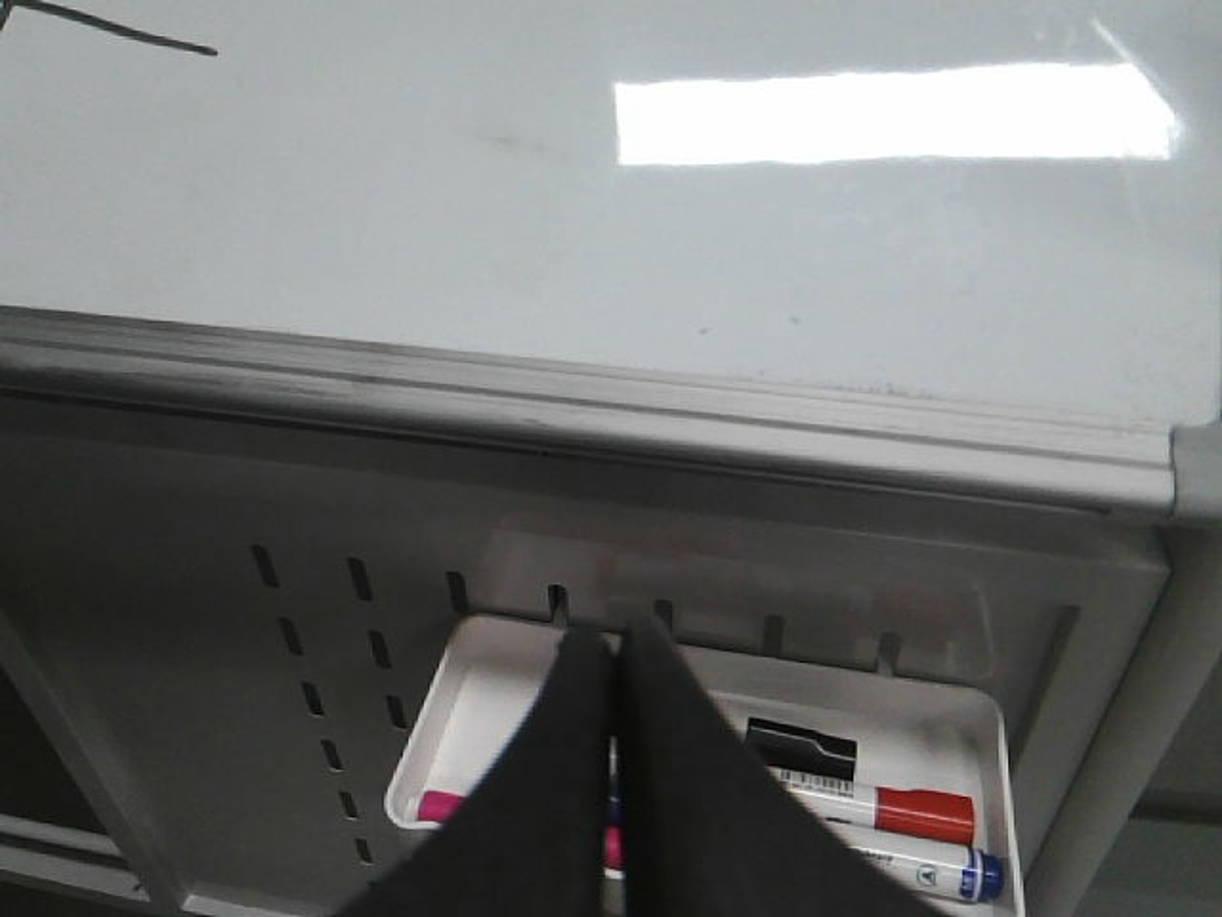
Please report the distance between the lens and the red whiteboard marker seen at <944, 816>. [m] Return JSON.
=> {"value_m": 0.308}
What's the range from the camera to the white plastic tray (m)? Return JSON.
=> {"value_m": 0.339}
